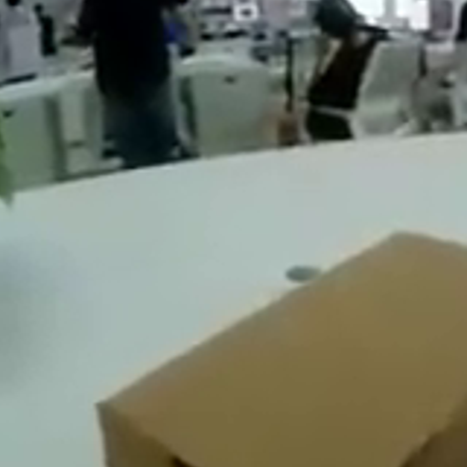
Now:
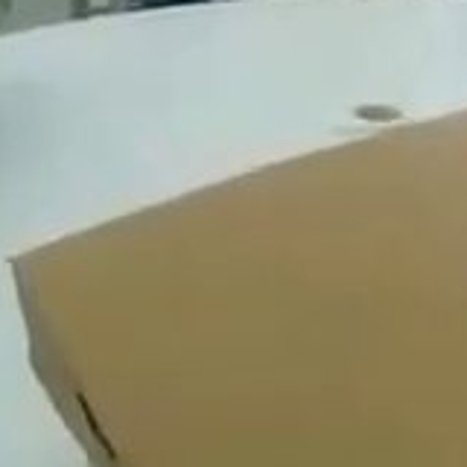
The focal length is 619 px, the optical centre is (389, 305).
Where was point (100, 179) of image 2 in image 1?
[100, 338]
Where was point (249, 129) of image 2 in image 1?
[209, 293]
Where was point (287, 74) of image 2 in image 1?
[239, 238]
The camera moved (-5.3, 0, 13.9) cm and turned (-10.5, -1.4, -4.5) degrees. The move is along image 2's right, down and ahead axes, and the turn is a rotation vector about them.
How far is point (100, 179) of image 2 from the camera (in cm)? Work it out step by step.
Match in image 1: (100, 338)
Lens distortion: too large to triangulate
Depth ≈ 38.4 cm
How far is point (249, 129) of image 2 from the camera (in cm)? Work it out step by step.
Match in image 1: (209, 293)
Lens distortion: too large to triangulate
Depth ≈ 45.7 cm
